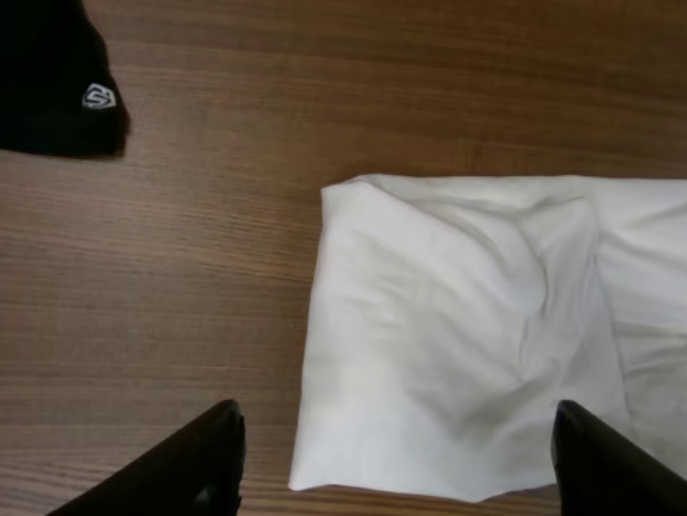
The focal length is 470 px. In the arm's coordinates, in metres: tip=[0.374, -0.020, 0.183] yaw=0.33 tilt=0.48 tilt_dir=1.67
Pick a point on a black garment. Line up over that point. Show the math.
Black garment: at (27, 80)
Going straight down, the gripper lands at: (365, 323)
Gap right in the picture ≈ -0.184 m
Gap up in the picture ≈ 0.129 m
Picture right, in the arm's axes = (cos(yaw), sin(yaw)) = (cos(0.33), sin(0.33)) = (0.946, 0.324)
Picture up, in the arm's axes = (-sin(yaw), cos(yaw)) = (-0.324, 0.946)
Move = gap right × picture right + gap up × picture up = -0.184 × (0.946, 0.324) + 0.129 × (-0.324, 0.946) = (-0.216, 0.062) m
Goal = tip + move = (0.374, -0.020) + (-0.216, 0.062) = (0.158, 0.042) m
Length of the move = √((-0.216)² + 0.062²) = 0.225 m
Lined up already (within 0.02 m)? 0.225 ≥ 0.02, so no
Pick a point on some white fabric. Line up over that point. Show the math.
White fabric: at (646, 298)
Going straight down, the gripper lands at: (365, 323)
Gap right in the picture ≈ 0.191 m
Gap up in the picture ≈ 0.012 m
Picture right, in the arm's axes = (cos(yaw), sin(yaw)) = (cos(0.33), sin(0.33)) = (0.946, 0.324)
Picture up, in the arm's axes = (-sin(yaw), cos(yaw)) = (-0.324, 0.946)
Move = gap right × picture right + gap up × picture up = 0.191 × (0.946, 0.324) + 0.012 × (-0.324, 0.946) = (0.177, 0.073) m
Goal = tip + move = (0.374, -0.020) + (0.177, 0.073) = (0.551, 0.053) m
Length of the move = √(0.177² + 0.073²) = 0.191 m
Lined up already (within 0.02 m)? 0.191 ≥ 0.02, so no
